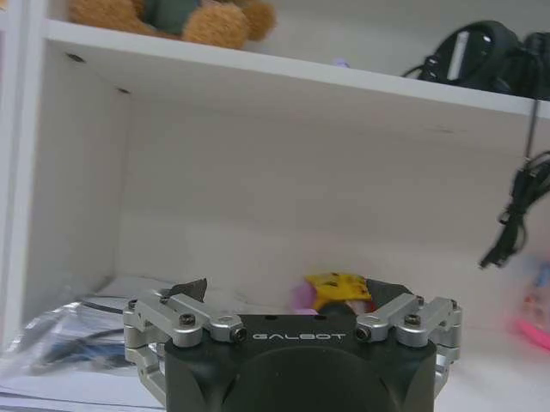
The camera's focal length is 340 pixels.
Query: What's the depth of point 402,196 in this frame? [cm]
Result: 58.7 cm
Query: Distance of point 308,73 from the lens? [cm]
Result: 33.3 cm
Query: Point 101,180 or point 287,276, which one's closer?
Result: point 101,180
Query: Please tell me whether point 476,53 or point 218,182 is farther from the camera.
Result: point 218,182
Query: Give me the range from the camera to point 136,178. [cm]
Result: 56.1 cm
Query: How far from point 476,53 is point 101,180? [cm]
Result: 50.7 cm
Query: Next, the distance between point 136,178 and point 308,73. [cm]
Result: 35.8 cm
